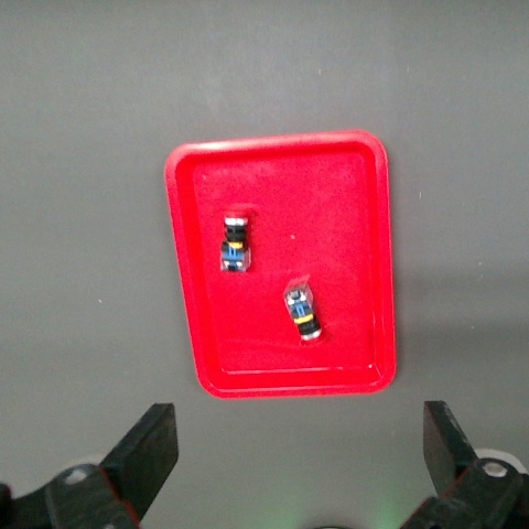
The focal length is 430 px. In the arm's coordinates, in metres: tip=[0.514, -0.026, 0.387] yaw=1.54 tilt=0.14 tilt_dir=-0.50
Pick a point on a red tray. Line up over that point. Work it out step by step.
Red tray: pixel (311, 192)
Spot straight below the gripper: (339, 253)
Gap right in the image: about -0.034 m
Gap up in the image: about 0.078 m
Image right, in the arm's axes = (cos(yaw), sin(yaw)) = (cos(1.54), sin(1.54)) = (0.031, 1.000)
Image up, in the arm's axes = (-sin(yaw), cos(yaw)) = (-1.000, 0.031)
Move = gap right * image right + gap up * image up = -0.034 * (0.031, 1.000) + 0.078 * (-1.000, 0.031) = (-0.079, -0.032) m
New position = tip + move = (0.514, -0.026) + (-0.079, -0.032) = (0.435, -0.058) m
Length of the move = sqrt((-0.079)^2 + (-0.032)^2) = 0.085 m
Lined up before the move (within 0.02 m)? 0.085 >= 0.02, so no
